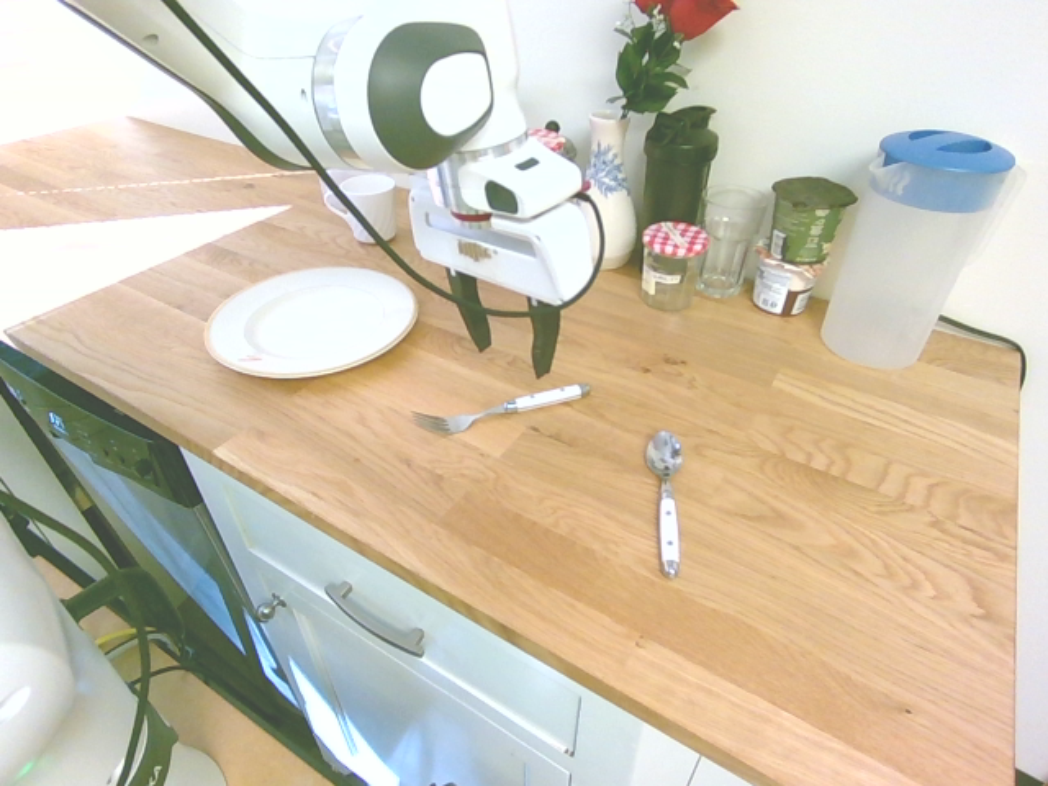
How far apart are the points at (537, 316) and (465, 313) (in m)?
0.11
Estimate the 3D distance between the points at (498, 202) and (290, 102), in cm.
15.5
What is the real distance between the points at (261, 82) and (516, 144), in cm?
18.1
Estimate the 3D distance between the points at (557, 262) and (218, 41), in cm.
26.0
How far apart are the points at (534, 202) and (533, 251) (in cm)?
5.3
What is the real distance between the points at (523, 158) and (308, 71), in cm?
16.5
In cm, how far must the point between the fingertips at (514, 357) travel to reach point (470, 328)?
5.4
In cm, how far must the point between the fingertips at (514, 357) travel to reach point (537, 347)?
6.1
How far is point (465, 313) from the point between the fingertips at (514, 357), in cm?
6.6
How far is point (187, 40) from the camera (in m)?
0.38
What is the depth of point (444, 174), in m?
0.50
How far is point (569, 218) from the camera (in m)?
0.49
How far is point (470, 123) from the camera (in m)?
0.42
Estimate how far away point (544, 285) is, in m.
0.52
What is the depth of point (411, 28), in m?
0.38
